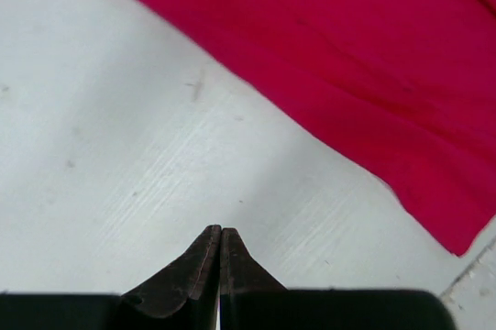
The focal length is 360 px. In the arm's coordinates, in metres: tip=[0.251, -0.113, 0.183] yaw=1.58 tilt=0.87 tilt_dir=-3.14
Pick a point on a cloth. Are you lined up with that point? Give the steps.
Cloth: at (400, 63)
Spot straight below the gripper: (227, 209)
Gap right in the picture ≈ 0.146 m
Gap up in the picture ≈ 0.125 m
Picture right, in the arm's axes = (cos(yaw), sin(yaw)) = (cos(1.58), sin(1.58)) = (-0.009, 1.000)
Picture up, in the arm's axes = (-sin(yaw), cos(yaw)) = (-1.000, -0.009)
Move = gap right × picture right + gap up × picture up = 0.146 × (-0.009, 1.000) + 0.125 × (-1.000, -0.009) = (-0.126, 0.145) m
Target = tip + move = (0.251, -0.113) + (-0.126, 0.145) = (0.125, 0.032) m
Distance to move = √((-0.126)² + 0.145²) = 0.192 m
Lined up (within 0.02 m)? 0.192 ≥ 0.02, so no
